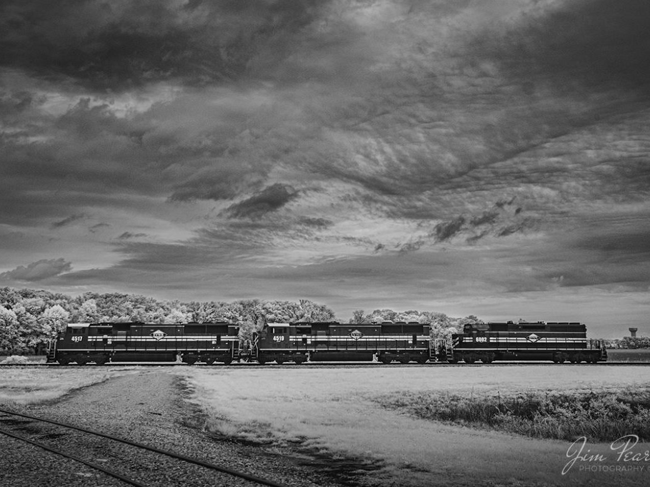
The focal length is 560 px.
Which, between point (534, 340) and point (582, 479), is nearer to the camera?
point (582, 479)

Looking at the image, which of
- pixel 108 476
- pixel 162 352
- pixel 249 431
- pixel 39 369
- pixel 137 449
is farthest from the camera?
pixel 162 352

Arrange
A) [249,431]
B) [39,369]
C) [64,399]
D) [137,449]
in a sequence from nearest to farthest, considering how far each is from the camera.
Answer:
1. [137,449]
2. [249,431]
3. [64,399]
4. [39,369]

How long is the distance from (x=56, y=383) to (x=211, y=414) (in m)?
17.4

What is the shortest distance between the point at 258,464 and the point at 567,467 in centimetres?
785

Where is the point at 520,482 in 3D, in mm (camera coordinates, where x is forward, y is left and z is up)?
(12807, -4467, -5460)

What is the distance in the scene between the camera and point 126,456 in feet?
48.9

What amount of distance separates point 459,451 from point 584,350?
144 feet

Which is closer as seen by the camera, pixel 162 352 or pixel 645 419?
pixel 645 419

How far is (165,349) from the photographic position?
53402 mm

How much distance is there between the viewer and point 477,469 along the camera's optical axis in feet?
45.9

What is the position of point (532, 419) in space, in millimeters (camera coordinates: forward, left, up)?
(24287, -8958, -7624)

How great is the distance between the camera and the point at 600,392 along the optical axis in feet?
94.4

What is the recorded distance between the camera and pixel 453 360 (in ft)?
180

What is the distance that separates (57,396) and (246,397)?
9.90 m

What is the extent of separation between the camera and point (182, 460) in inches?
577

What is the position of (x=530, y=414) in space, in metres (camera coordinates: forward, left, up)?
(24.90, -9.10, -7.62)

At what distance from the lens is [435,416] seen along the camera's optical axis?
24.3 meters

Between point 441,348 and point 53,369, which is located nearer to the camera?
point 53,369

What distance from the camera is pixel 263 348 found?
54.8m

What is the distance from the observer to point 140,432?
18462 millimetres

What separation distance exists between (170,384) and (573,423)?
2282 centimetres

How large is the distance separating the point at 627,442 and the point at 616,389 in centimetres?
1550
